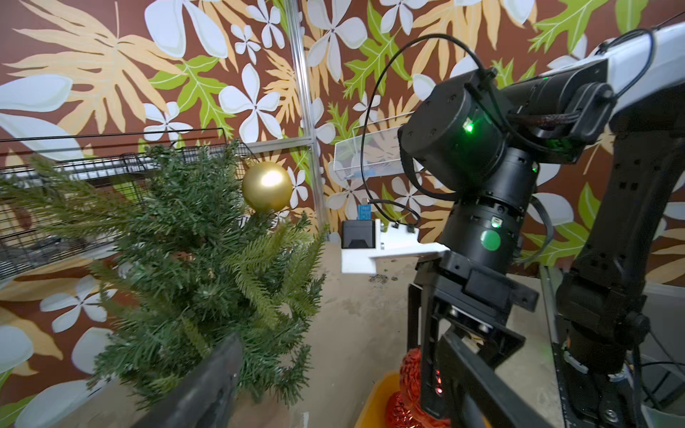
[request] With image x growing to the right, if the target is the faceted red ornament at pixel (x=410, y=370) and the gripper is at the shiny gold ornament at pixel (x=267, y=186), is the error (target x minus gripper x) negative or positive?
[a] negative
[b] positive
[reply] b
[request] After a horizontal mirror of the image, is the shiny gold ornament at pixel (x=267, y=186) found to the right or left of the faceted red ornament at pixel (x=410, y=370)?
[a] left
[b] right
[reply] b
